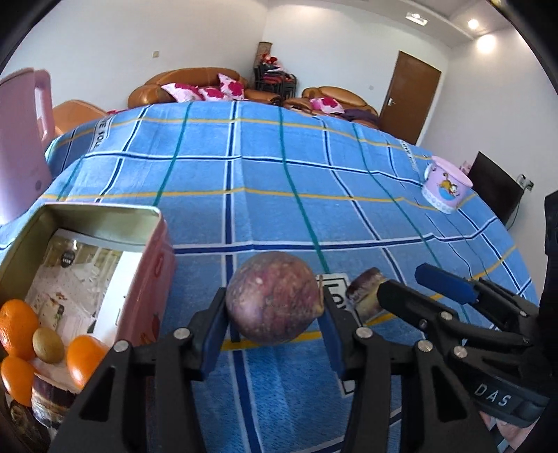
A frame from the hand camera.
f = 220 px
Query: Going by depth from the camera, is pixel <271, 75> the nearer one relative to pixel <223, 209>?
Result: no
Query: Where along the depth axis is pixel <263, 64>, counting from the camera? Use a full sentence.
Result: Pixel <263, 64> is at a depth of 285.2 cm.
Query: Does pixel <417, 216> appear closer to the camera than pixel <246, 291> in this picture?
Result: no
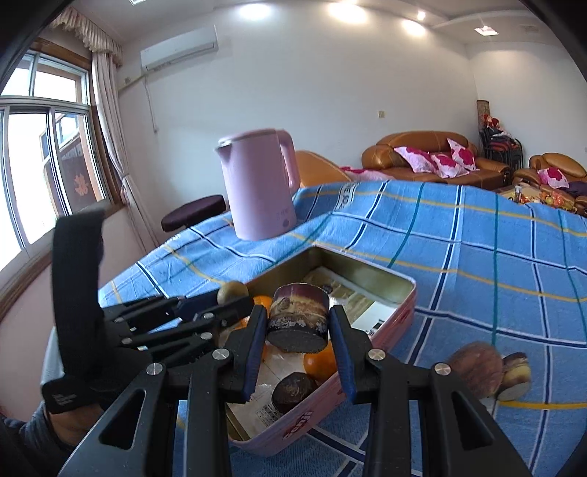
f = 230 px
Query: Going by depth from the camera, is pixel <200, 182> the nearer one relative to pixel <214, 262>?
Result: no
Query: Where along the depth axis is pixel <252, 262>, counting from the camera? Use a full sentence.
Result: Pixel <252, 262> is at a depth of 35.8 cm.
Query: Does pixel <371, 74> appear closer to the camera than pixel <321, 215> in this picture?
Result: no
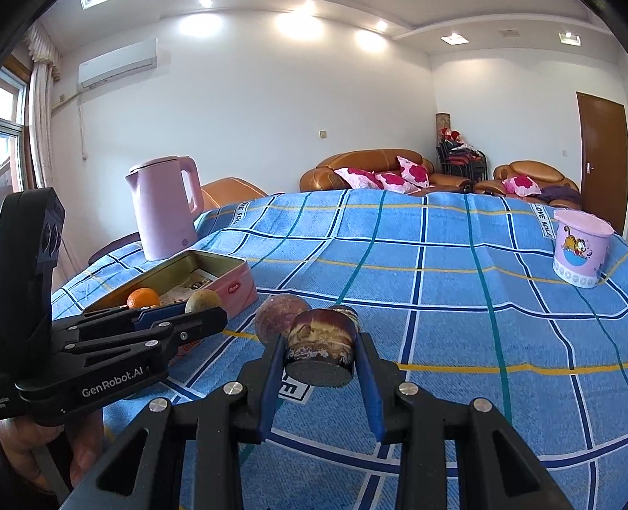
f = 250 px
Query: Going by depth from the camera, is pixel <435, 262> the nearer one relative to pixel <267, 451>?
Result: no
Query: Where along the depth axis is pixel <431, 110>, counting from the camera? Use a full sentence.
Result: Pixel <431, 110> is at a depth of 350.4 cm.
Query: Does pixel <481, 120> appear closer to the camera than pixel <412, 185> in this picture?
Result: no
